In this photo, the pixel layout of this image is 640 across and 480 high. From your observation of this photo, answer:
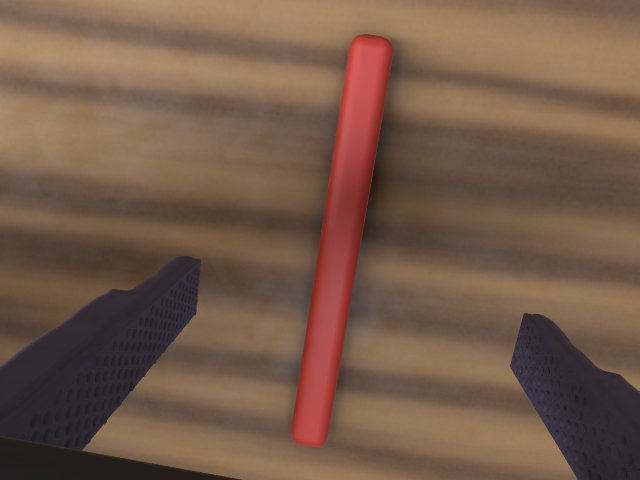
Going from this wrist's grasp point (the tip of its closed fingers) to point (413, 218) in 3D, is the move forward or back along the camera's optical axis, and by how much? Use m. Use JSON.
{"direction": "forward", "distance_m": 0.110}

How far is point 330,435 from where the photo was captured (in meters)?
0.35

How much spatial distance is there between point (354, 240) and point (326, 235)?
0.02 metres

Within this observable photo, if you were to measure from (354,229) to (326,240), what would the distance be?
0.059 ft

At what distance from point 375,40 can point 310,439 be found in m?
0.25

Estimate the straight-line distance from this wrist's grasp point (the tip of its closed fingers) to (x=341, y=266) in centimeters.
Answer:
10.1

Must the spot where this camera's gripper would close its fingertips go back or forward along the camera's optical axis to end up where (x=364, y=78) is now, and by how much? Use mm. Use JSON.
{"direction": "forward", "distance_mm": 77}

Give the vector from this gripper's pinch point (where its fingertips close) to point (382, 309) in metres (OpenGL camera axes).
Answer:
(0.026, -0.015, -0.124)

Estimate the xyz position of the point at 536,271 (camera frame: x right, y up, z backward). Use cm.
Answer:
(13.5, -2.0, -31.9)

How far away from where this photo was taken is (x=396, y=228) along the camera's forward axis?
0.32 meters

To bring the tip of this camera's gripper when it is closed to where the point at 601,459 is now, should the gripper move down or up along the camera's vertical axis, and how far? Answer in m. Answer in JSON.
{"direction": "down", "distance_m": 0.027}

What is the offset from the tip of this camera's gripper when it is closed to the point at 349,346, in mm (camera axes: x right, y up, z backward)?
(5, -41, -130)

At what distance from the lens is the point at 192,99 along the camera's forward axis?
1.011 feet

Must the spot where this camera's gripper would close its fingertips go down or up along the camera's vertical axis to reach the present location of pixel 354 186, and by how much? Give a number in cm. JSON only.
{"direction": "up", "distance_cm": 6.0}

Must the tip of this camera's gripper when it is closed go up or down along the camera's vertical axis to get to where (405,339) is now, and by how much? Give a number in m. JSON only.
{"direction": "down", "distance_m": 0.036}

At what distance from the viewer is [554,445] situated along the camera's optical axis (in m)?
0.34

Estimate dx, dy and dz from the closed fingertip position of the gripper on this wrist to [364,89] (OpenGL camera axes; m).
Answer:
(0.010, 0.113, -0.078)

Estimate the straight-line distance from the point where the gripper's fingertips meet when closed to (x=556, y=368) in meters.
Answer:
0.07

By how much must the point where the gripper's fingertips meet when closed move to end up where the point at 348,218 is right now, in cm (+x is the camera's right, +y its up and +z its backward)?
(0.2, 4.2, -9.4)

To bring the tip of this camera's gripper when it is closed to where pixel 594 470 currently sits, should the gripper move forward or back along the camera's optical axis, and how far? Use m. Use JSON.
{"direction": "back", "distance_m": 0.072}
